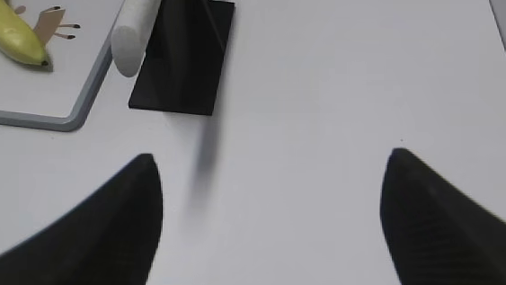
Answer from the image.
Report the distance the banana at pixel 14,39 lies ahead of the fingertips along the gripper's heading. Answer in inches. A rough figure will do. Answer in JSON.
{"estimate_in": 12}
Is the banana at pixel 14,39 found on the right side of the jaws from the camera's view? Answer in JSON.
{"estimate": false}
